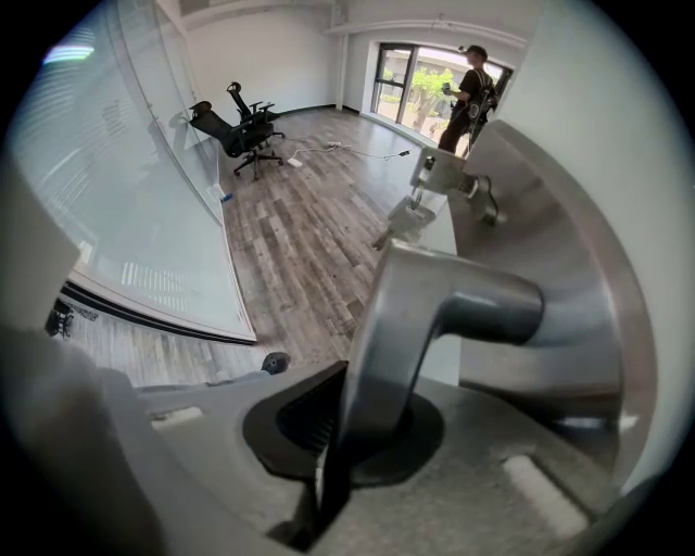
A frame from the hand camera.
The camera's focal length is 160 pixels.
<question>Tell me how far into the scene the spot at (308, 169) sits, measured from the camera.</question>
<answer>~1.73 m.</answer>
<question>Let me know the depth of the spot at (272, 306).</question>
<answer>~1.03 m.</answer>
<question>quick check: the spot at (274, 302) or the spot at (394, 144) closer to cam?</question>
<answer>The spot at (274, 302).</answer>
